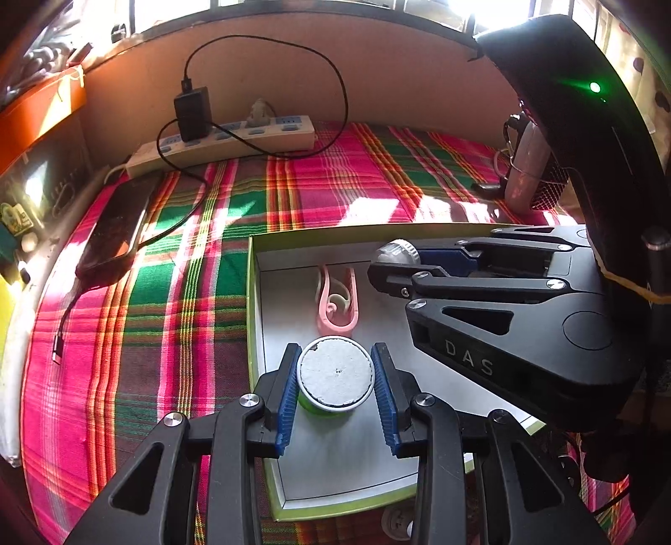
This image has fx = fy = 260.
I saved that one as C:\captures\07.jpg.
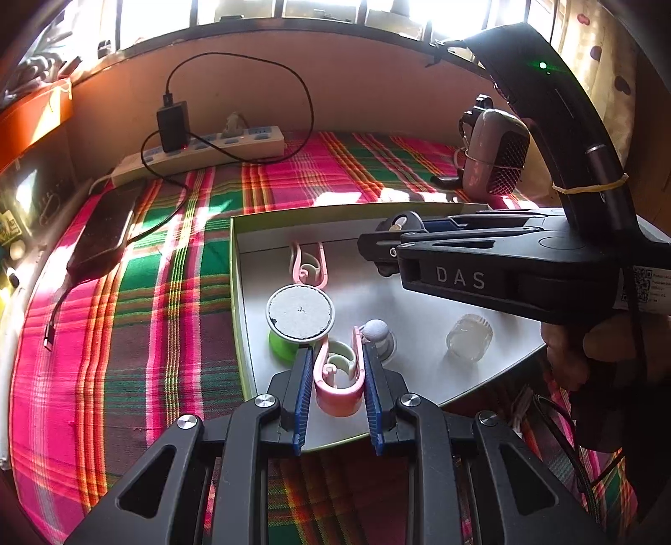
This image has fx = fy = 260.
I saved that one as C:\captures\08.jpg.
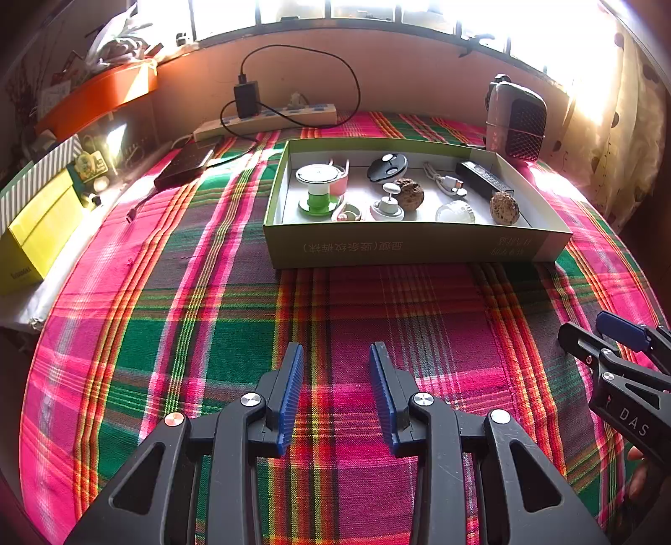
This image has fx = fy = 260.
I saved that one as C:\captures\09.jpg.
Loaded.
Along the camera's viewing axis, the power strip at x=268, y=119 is 0.36 m out.
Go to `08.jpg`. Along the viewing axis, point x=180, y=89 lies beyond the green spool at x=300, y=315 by 0.14 m.
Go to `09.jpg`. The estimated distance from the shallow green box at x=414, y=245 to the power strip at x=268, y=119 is 0.36 m.
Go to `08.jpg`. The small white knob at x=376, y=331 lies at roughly 0.14 m from the camera.
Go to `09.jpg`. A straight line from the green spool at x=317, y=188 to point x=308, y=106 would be 0.33 m long.
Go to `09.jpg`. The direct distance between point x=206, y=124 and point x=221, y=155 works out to 0.16 m.
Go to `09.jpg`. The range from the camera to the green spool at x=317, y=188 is 0.18 m.
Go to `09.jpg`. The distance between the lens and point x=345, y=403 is 0.11 m.
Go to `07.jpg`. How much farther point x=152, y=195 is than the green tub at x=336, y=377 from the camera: 0.11 m.
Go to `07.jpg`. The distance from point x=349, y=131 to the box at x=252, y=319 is 0.34 m.
